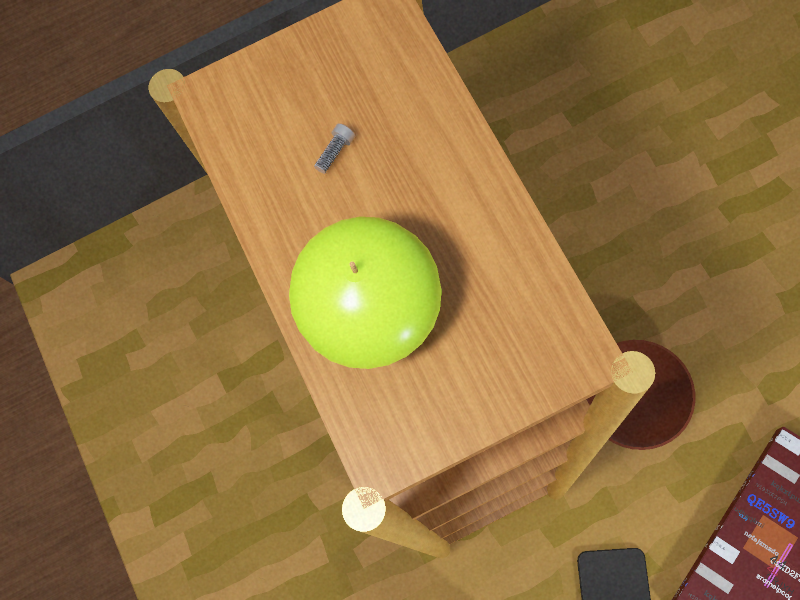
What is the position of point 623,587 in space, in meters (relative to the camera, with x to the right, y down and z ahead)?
(0.253, 0.326, 1.067)

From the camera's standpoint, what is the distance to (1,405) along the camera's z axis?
6.560ft

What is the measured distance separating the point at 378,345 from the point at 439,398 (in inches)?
2.37

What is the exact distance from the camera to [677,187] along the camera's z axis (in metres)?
1.204

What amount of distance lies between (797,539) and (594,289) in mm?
366

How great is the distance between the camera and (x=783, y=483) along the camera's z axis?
3.484 feet

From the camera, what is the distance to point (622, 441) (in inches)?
43.09

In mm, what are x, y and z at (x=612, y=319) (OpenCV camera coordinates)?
(263, 24, 1164)

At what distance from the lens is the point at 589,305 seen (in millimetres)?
487

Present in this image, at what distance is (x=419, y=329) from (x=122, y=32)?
201.6cm

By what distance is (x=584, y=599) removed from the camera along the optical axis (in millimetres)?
1068

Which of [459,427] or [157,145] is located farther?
[157,145]

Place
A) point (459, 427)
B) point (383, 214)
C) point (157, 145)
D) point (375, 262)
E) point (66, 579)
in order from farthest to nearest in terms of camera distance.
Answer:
point (66, 579) → point (157, 145) → point (383, 214) → point (459, 427) → point (375, 262)

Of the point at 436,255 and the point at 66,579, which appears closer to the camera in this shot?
the point at 436,255

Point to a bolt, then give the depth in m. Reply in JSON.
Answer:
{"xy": [334, 147], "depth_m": 0.517}

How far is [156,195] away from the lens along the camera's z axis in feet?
4.139

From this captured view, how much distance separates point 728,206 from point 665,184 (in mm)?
82

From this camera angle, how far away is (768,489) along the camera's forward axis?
3.483ft
